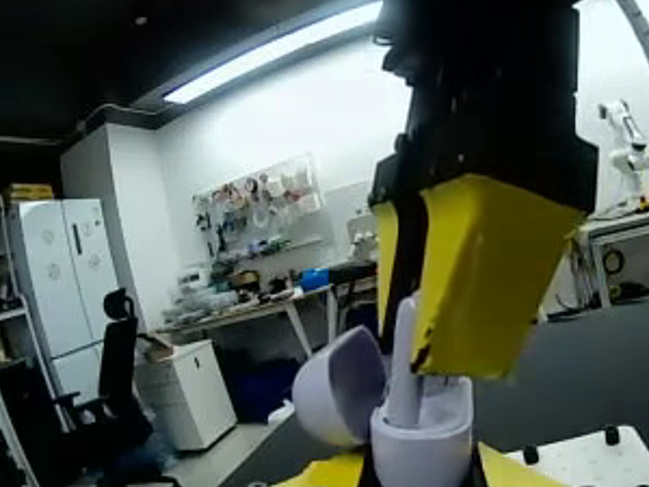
> What's the range from the camera to the open earbud case at x=420, y=459?
~8 cm
> Hey, which is nearer the camera, the surface at x=228, y=451 or the surface at x=306, y=83?
the surface at x=228, y=451
> Report the depth value at the surface at x=217, y=267.
~369 cm
> Now determine: the surface at x=585, y=282 or the surface at x=593, y=444, which is farther from the camera?
the surface at x=585, y=282
> what is distance of the surface at x=643, y=481 to the camera
~19 cm
> How far from the camera would you say the surface at x=239, y=314 is?
~300 cm
> How distant is the surface at x=239, y=314 from the open earbud case at x=420, y=459?
~300 cm
